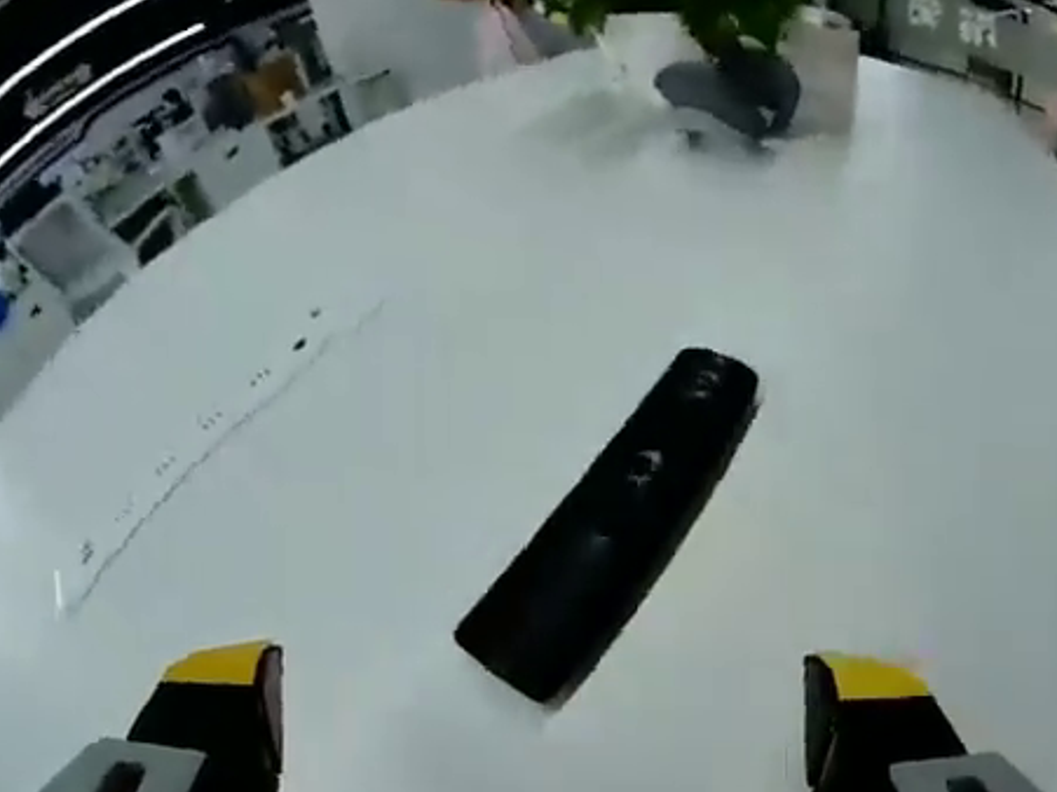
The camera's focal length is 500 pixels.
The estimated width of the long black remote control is 43 mm.
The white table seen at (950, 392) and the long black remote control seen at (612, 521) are 182 mm apart.
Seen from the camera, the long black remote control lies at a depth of 167 mm.
